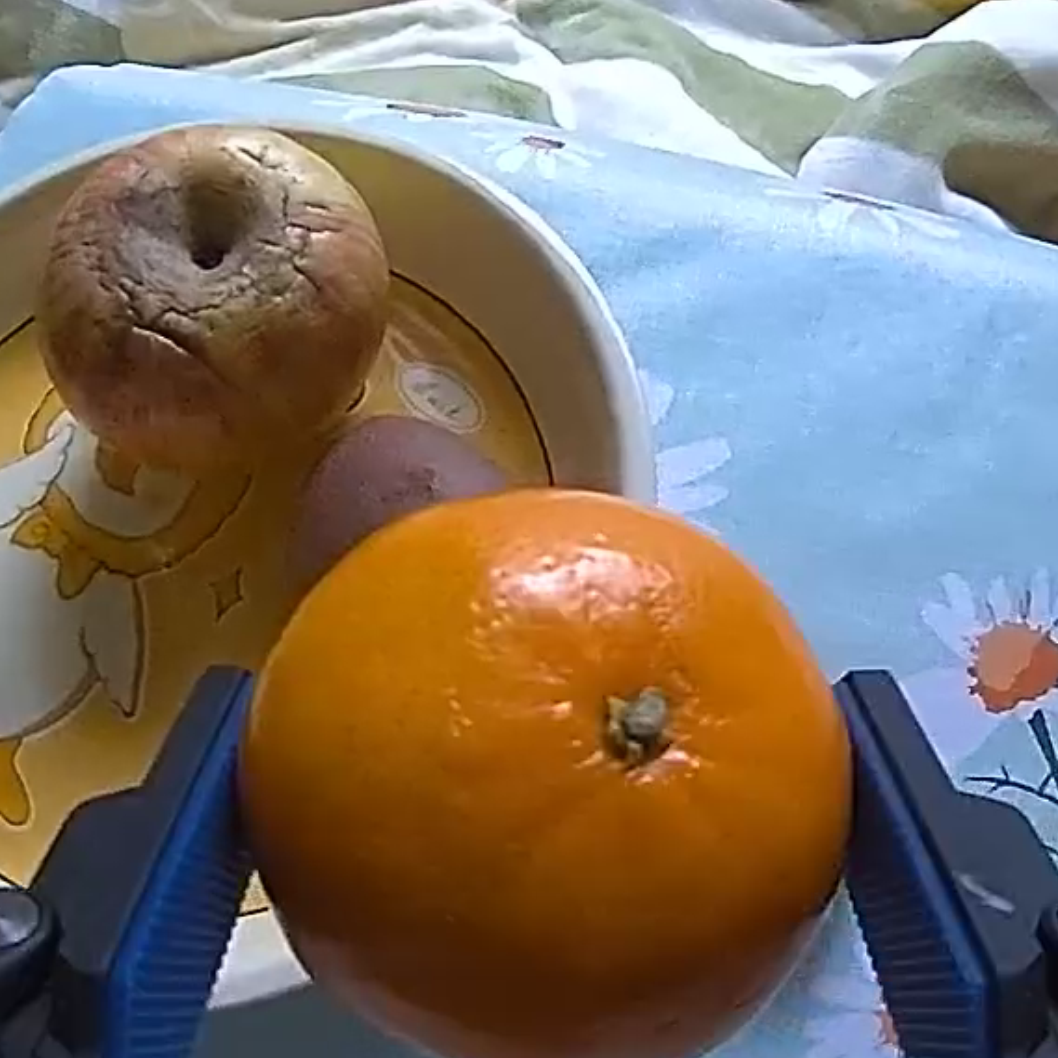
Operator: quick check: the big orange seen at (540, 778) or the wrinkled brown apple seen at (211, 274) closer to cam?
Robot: The big orange is nearer.
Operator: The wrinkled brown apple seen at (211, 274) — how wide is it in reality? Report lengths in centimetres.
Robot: 6.7 centimetres
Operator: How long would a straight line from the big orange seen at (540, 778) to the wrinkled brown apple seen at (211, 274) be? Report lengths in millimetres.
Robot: Just about 145 millimetres.
